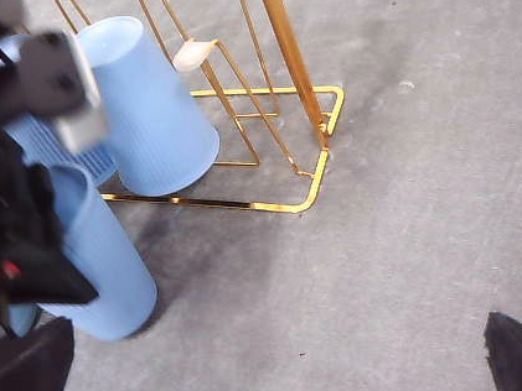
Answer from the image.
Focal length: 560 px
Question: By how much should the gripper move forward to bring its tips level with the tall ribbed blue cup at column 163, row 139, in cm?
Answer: 26.9 centimetres.

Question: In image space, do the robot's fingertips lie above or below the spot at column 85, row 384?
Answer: Above.

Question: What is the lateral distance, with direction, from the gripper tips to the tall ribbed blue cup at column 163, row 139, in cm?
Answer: 8.0 centimetres to the left.

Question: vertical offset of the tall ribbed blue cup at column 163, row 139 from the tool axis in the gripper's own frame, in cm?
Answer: 2.8 centimetres down.

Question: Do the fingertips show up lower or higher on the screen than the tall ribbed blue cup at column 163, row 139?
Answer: Lower.

